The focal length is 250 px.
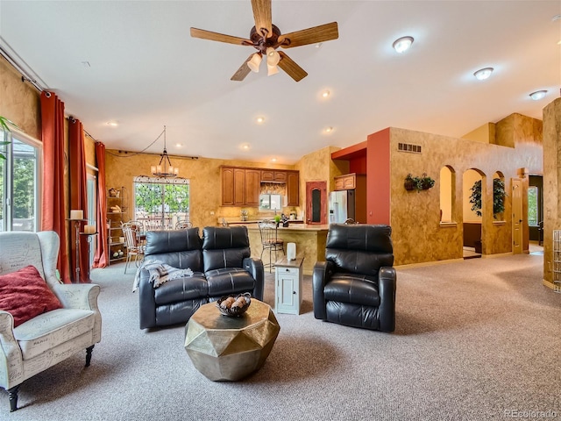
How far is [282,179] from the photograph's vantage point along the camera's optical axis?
8.67 metres

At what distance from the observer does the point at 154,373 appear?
2.04 metres

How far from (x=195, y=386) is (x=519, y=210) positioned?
377 inches

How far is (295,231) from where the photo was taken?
505 centimetres

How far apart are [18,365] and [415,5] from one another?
539 cm

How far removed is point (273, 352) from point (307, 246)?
9.30ft

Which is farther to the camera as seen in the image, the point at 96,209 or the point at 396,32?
the point at 96,209

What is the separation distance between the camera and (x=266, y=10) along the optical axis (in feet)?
7.18

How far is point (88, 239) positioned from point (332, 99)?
5.44 m

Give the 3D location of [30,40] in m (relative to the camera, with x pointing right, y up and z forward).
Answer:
(-2.52, 1.71, 2.55)

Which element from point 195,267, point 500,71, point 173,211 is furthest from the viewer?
point 173,211

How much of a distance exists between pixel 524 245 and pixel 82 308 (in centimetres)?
1047

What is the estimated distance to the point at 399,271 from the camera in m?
5.29

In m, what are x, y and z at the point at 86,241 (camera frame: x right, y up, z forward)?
(-3.43, -0.55, 4.48)

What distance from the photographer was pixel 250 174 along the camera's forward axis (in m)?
8.20

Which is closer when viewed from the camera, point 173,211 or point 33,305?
point 33,305

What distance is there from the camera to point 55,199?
3590 mm

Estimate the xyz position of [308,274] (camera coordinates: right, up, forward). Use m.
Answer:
(0.56, -1.27, 4.98)

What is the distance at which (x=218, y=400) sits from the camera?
174cm

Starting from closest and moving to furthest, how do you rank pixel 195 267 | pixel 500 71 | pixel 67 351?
pixel 67 351
pixel 195 267
pixel 500 71

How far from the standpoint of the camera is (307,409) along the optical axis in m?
1.66

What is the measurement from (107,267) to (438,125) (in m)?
9.34

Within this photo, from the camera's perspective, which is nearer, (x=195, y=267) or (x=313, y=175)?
(x=195, y=267)
